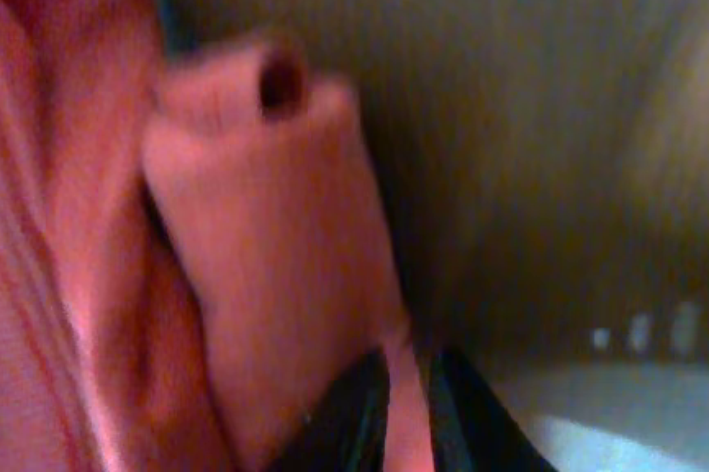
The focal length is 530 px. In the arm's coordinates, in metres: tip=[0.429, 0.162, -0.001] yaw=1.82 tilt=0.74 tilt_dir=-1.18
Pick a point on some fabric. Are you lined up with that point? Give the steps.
Fabric: pixel (79, 382)
Spot straight below the gripper: (413, 364)
Gap right in the image ≈ -0.031 m
Gap up in the image ≈ 0.009 m (measured in the arm's xy plane; from this camera angle, the point appears below the landing spot)
Image right, in the arm's axes = (cos(yaw), sin(yaw)) = (cos(1.82), sin(1.82)) = (-0.247, 0.969)
Image up, in the arm's axes = (-sin(yaw), cos(yaw)) = (-0.969, -0.247)
Move = gap right · image right + gap up · image up = -0.031 · (-0.247, 0.969) + 0.009 · (-0.969, -0.247) = (-0.001, -0.032) m
Target = tip + move = (0.429, 0.162) + (-0.001, -0.032) = (0.428, 0.130) m
Distance to move = √((-0.001)² + (-0.032)²) = 0.032 m
Lined up (within 0.02 m)? 0.032 ≥ 0.02, so no
